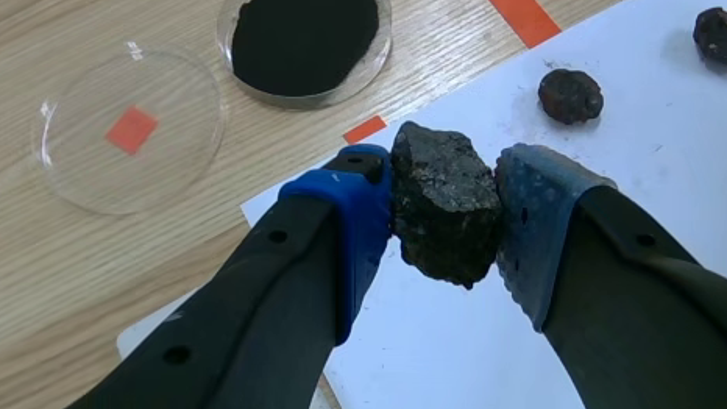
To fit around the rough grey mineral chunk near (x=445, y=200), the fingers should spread 0.024 metres.
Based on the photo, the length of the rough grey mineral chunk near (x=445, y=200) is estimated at 0.036 metres.
